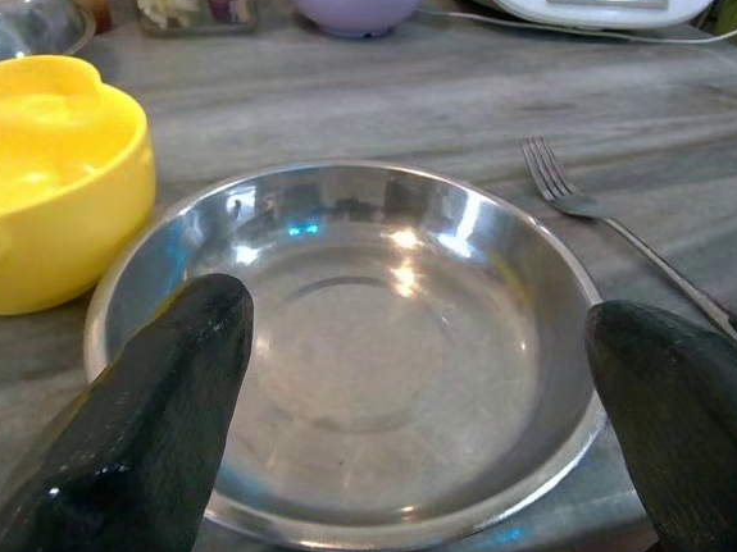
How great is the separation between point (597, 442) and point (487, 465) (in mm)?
47

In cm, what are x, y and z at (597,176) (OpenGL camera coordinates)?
(13.5, 5.9, -30.2)

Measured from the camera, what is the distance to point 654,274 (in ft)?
0.79

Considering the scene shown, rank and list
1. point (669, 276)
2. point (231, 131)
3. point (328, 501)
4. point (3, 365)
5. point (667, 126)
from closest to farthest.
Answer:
point (328, 501)
point (3, 365)
point (669, 276)
point (231, 131)
point (667, 126)

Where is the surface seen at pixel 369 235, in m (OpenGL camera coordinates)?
(0.001, 0.018, -0.229)

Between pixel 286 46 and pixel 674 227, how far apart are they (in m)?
0.31

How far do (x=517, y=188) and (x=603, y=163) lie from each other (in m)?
0.07

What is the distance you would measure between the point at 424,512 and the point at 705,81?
448 mm

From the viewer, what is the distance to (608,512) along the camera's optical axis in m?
0.16

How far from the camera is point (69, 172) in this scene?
0.766 feet

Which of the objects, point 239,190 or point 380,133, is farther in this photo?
point 380,133

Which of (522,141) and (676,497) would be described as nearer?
(676,497)

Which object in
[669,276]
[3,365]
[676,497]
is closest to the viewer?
[676,497]

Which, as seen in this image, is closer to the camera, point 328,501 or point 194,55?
point 328,501

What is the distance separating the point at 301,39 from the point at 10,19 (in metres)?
0.20

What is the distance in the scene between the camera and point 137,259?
0.18 m

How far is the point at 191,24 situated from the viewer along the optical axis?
0.42m

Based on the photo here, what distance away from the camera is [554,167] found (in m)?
0.31

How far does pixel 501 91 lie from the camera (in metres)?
0.38

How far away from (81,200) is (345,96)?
229mm

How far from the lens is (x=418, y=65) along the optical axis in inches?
16.01

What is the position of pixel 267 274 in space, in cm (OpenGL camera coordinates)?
(-4.1, 0.1, -21.3)

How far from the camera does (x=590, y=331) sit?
98 millimetres
